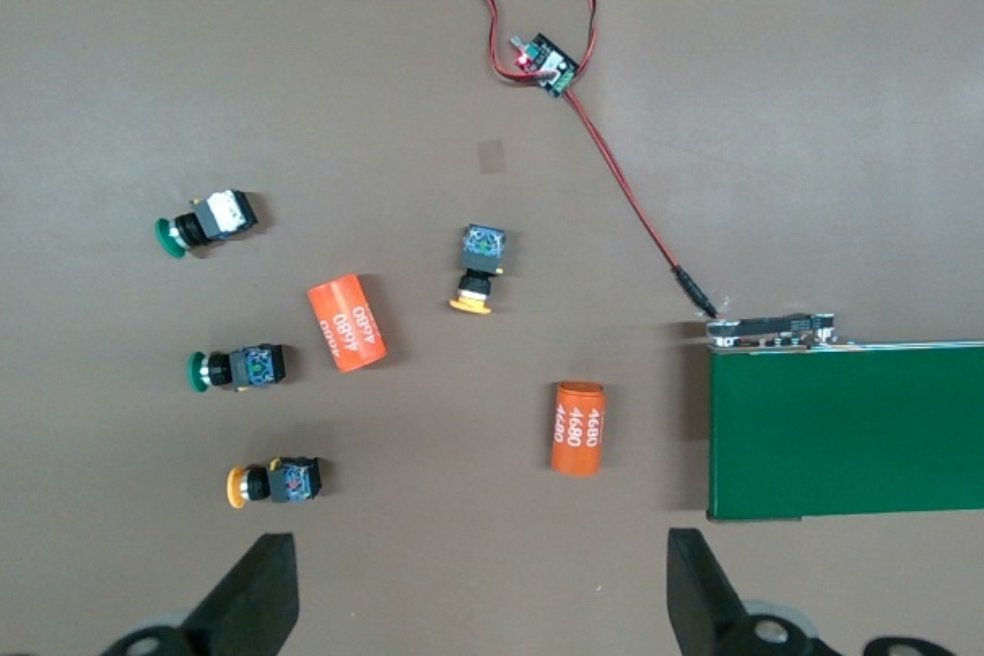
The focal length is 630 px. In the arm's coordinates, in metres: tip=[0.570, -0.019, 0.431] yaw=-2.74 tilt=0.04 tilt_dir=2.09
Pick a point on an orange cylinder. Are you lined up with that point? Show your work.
Orange cylinder: pixel (579, 397)
Where the gripper would land: (513, 312)
Gap right in the image ≈ 0.059 m
Gap up in the image ≈ -0.073 m
Image right, in the arm's axes = (cos(yaw), sin(yaw)) = (cos(-2.74), sin(-2.74)) = (-0.920, -0.391)
Image up, in the arm's axes = (-sin(yaw), cos(yaw)) = (0.391, -0.920)
Move = gap right × image right + gap up × image up = 0.059 × (-0.920, -0.391) + (-0.073) × (0.391, -0.920) = (-0.083, 0.044) m
Goal = tip + move = (0.570, -0.019) + (-0.083, 0.044) = (0.487, 0.025) m
Distance to move = √((-0.083)² + 0.044²) = 0.094 m
Lined up (within 0.02 m)? 0.094 ≥ 0.02, so no
